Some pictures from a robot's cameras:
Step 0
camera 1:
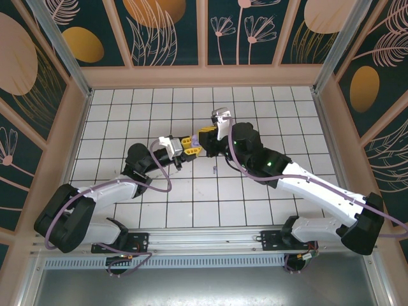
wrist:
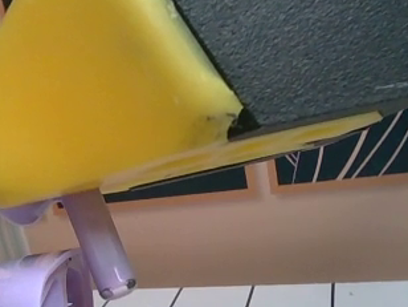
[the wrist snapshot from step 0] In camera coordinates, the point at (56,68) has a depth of 7 cm.
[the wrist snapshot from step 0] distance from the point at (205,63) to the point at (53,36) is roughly 2 cm
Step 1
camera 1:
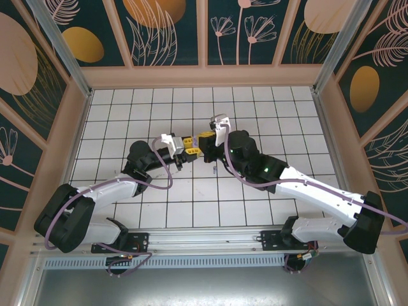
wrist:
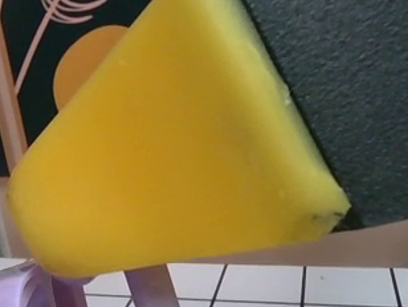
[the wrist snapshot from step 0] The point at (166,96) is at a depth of 6 cm.
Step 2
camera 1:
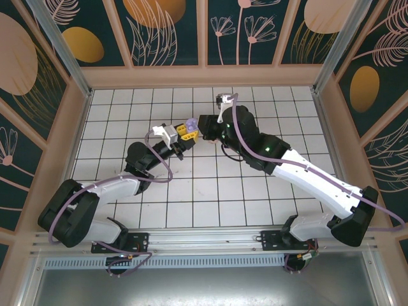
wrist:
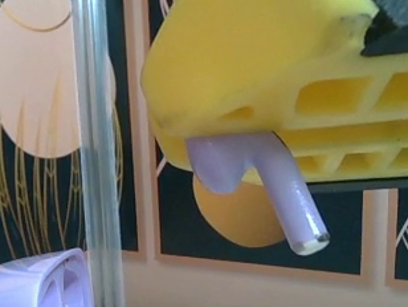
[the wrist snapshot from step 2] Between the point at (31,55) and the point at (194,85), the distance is 71 cm.
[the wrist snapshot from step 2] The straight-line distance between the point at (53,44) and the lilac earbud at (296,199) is 76 cm.
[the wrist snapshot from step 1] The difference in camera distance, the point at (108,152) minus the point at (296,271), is -60 cm.
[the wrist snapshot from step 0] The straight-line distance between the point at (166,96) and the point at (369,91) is 3 cm.
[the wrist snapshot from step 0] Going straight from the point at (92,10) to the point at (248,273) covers 73 cm.
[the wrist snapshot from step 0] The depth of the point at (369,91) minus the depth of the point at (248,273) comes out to -69 cm.
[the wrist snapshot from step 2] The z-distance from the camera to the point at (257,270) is 77 cm.
